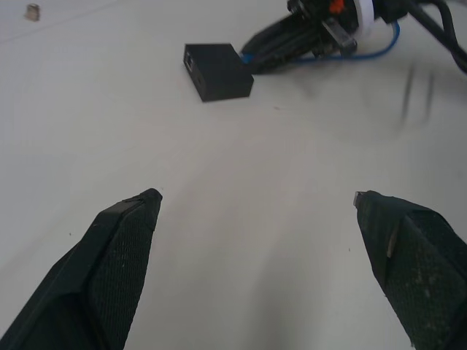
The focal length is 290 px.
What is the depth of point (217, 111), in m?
0.231
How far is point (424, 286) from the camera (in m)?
0.065
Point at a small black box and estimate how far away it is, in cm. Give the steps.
Pixel: (217, 72)
Edge pixels: (189, 74), (246, 67)
Apparent size = sqrt((246 - 189)**2 + (74 - 67)**2) = 57 px
Physical size ~ 4.9 cm
Distance = focal length * physical size / apparent size = 290 * 4.9 / 57 = 24.9 cm
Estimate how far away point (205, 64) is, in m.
0.241
